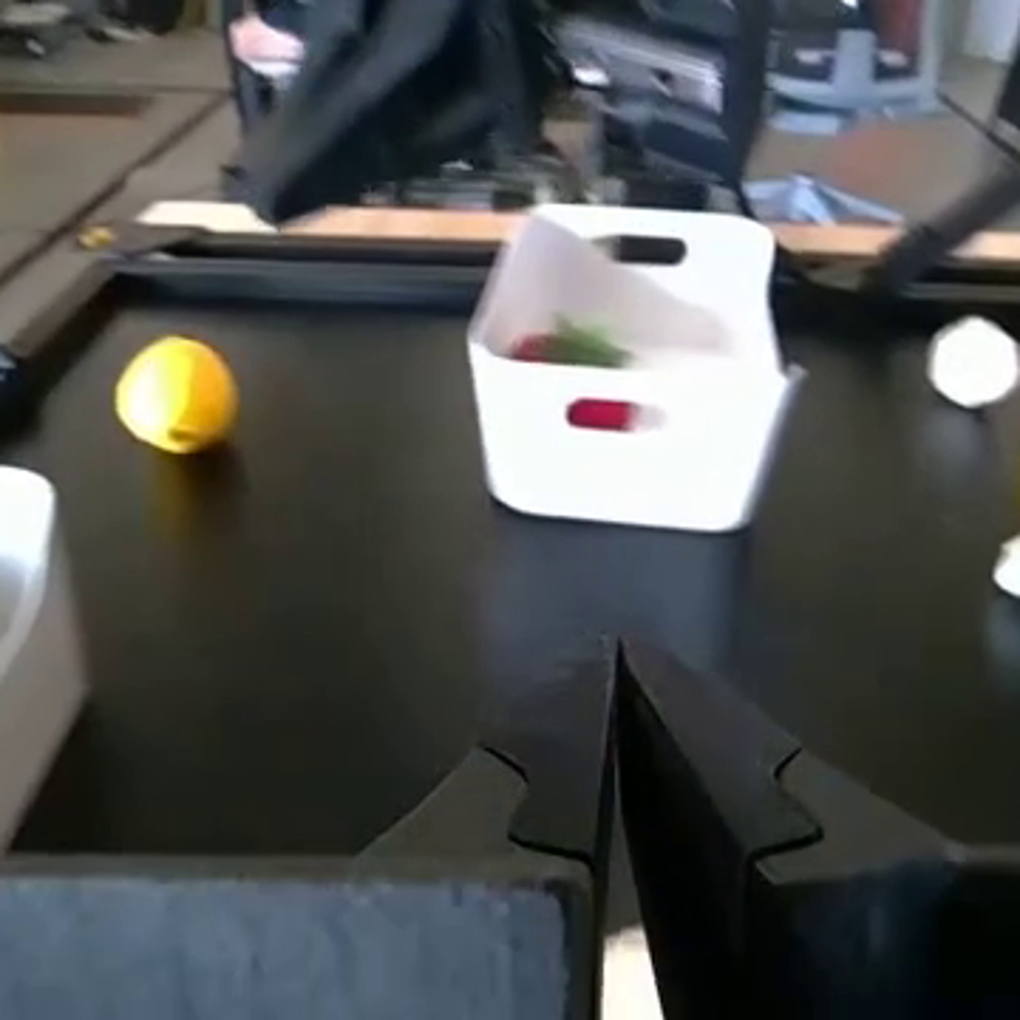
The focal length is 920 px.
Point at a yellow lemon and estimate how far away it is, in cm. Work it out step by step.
Pixel: (174, 392)
Edge pixels: (117, 393), (236, 393)
Size in pixels = 236 - 117 = 119 px
True size ≈ 5.5 cm
Distance = focal length × true size / size in pixels = 920 × 5.5 / 119 = 42.5 cm
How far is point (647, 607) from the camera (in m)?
0.376
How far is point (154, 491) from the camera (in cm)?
43.2
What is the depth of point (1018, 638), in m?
0.364
